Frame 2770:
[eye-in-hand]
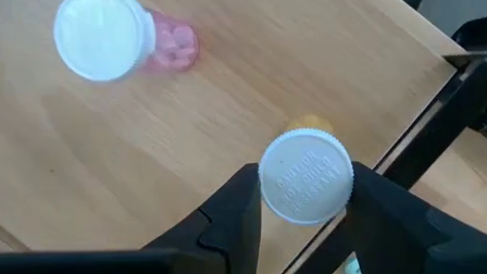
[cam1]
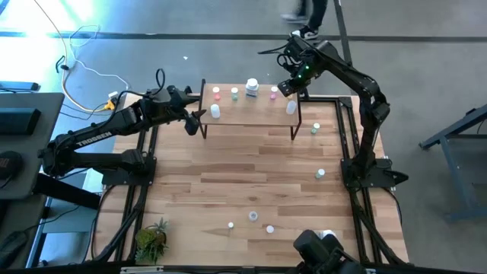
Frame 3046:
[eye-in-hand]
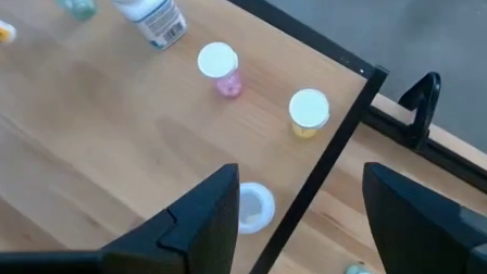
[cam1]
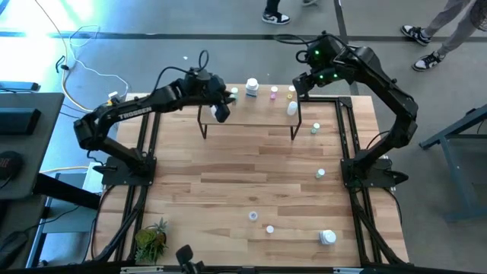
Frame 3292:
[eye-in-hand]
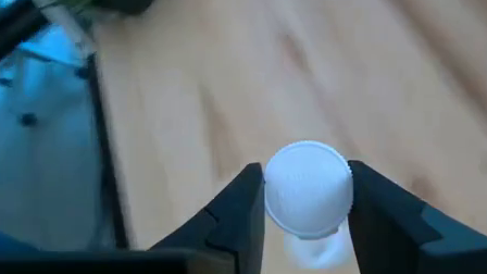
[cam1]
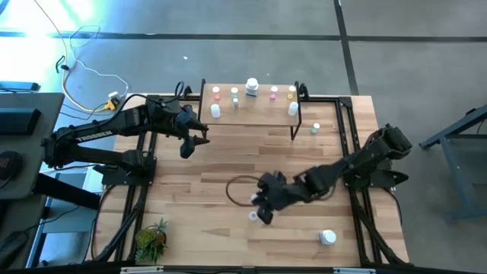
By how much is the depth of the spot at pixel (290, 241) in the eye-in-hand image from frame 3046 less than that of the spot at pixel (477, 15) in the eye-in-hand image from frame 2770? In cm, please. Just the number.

55.3

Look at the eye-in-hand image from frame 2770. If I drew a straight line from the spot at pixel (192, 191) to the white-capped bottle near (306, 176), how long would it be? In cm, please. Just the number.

8.7

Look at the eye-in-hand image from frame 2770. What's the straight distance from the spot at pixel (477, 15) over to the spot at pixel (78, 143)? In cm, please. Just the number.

117.5

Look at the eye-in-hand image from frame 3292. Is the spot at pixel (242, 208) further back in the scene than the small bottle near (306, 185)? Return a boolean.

False

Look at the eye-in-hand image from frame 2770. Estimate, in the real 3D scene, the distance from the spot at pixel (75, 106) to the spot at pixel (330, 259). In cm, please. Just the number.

13.5

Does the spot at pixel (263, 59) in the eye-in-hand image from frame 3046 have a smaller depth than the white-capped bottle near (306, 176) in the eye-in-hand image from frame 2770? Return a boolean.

False

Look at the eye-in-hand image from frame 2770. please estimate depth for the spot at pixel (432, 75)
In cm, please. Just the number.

14.4

